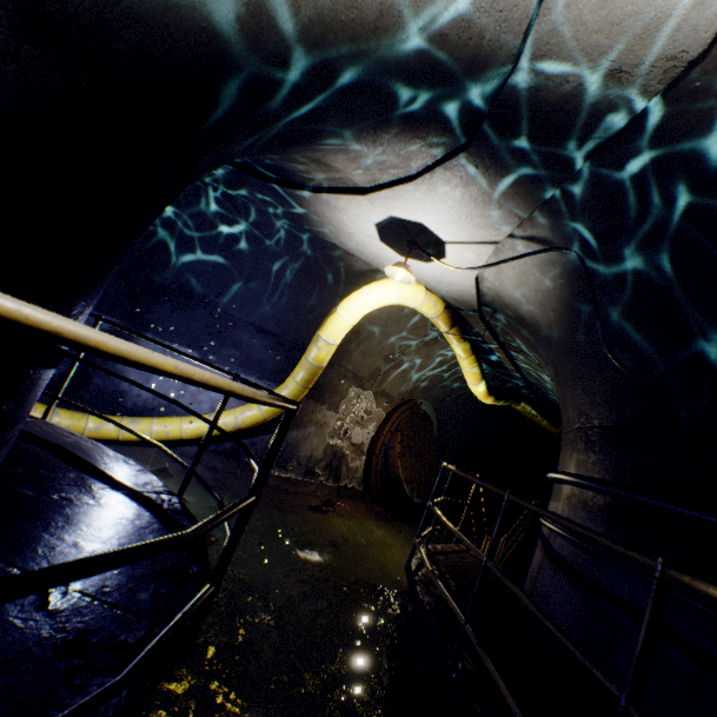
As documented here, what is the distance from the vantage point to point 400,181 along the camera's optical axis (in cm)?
403

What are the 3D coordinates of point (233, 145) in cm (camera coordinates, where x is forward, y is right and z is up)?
(268, -88, 151)

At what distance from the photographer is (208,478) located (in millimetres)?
6718

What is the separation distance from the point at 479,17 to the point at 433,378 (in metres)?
8.34

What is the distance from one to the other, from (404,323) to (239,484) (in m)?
4.46

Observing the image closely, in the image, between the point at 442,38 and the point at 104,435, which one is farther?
the point at 104,435

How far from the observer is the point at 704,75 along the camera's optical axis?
2.12m

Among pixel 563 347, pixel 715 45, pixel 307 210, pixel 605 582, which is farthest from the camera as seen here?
pixel 307 210

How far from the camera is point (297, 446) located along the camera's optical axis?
779 centimetres

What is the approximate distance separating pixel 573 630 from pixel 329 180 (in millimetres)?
5304

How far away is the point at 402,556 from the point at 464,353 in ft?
15.1

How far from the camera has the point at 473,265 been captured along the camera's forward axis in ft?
16.2

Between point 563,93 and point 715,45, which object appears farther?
point 563,93

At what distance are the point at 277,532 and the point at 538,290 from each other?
5331 mm

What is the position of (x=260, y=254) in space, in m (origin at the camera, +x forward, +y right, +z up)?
(6.91, -1.78, 1.89)

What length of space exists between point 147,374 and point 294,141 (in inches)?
222

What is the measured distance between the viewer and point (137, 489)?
3310mm

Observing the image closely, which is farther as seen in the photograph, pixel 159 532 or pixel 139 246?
pixel 139 246

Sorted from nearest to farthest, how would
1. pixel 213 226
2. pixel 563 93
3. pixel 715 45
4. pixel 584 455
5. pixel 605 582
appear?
pixel 715 45
pixel 563 93
pixel 605 582
pixel 584 455
pixel 213 226

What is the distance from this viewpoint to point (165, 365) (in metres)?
0.88

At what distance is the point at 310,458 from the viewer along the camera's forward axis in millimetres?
8074

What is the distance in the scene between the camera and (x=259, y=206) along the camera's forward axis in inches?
233

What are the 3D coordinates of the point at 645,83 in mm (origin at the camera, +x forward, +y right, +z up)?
(2206, 1694, 1623)
